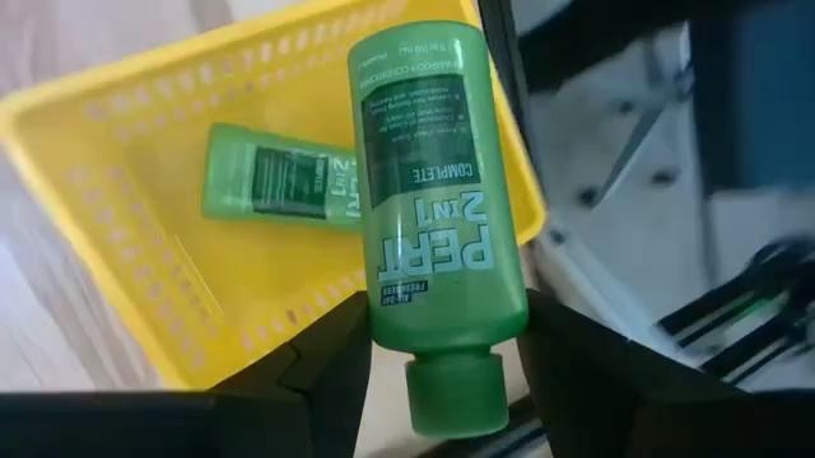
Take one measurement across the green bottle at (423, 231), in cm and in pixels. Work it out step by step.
True span ≈ 3.3 cm
Endpoints: (365, 237), (511, 222)
Apparent span = √((511 - 365)² + (237 - 222)²) = 147 px
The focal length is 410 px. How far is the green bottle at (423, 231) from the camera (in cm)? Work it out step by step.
Depth = focal length · true span / apparent span = 410 · 3.3 / 147 = 9.2 cm
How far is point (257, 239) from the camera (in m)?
0.186
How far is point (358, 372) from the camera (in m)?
0.085
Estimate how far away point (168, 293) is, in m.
0.145
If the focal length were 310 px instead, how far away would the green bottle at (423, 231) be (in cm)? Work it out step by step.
Depth = focal length · true span / apparent span = 310 · 3.3 / 147 = 7.0 cm
